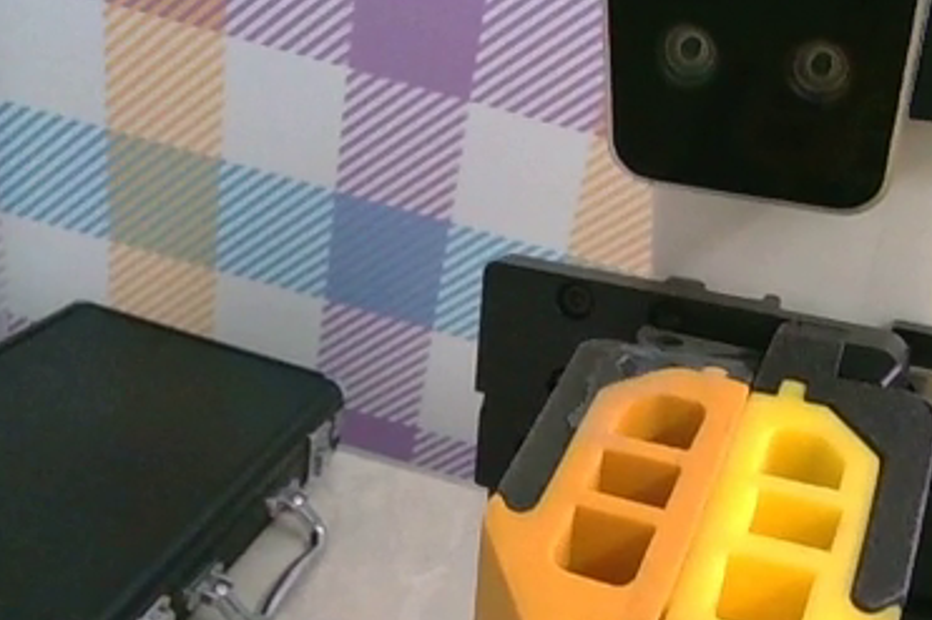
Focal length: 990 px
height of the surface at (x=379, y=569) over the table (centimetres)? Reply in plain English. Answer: Measured up from the table, the surface at (x=379, y=569) is at 0.0 centimetres.
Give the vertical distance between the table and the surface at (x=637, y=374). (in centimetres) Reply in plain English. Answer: The surface at (x=637, y=374) is 34.9 centimetres above the table.
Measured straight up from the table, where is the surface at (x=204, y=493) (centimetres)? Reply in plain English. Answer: Relative to the table, the height of the surface at (x=204, y=493) is 6.5 centimetres.
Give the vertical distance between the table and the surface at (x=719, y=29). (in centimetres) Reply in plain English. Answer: Relative to the table, the height of the surface at (x=719, y=29) is 39.4 centimetres.
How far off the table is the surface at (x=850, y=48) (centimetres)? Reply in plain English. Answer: The surface at (x=850, y=48) is 39.6 centimetres above the table.
